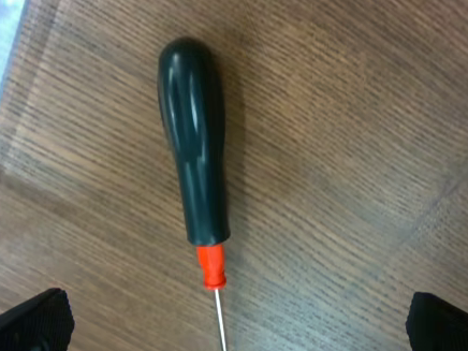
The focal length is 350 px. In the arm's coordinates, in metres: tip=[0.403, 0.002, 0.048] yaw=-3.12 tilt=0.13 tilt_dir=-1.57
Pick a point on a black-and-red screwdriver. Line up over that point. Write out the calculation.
Black-and-red screwdriver: at (190, 86)
Going straight down, the gripper lands at: (240, 220)
Error right in the image ~ -0.017 m
Error up in the image ~ 0.056 m
Image right, in the arm's axes = (cos(yaw), sin(yaw)) = (cos(-3.12), sin(-3.12)) = (-1.000, -0.022)
Image up, in the arm's axes = (-sin(yaw), cos(yaw)) = (0.022, -1.000)
Move = error right * image right + error up * image up = -0.017 * (-1.000, -0.022) + 0.056 * (0.022, -1.000) = (0.018, -0.056) m
Goal = tip + move = (0.403, 0.002) + (0.018, -0.056) = (0.421, -0.054) m
Distance to move = sqrt(0.018**2 + (-0.056)**2) = 0.059 m
Lined up to begin with (within 0.02 m)? 0.059 >= 0.02, so no
